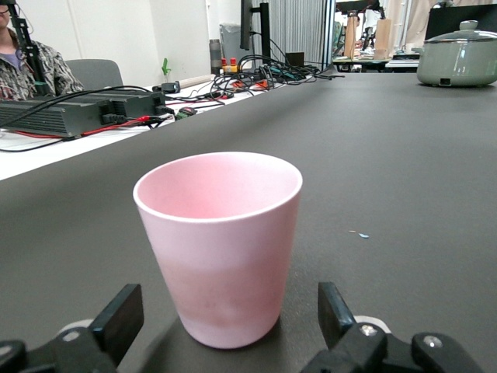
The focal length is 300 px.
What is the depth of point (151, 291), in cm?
18.8
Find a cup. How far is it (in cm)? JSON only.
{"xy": [218, 211], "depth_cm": 18.0}
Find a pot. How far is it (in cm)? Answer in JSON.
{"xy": [460, 58], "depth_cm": 91.4}
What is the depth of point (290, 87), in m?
1.131
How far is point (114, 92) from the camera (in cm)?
71.3
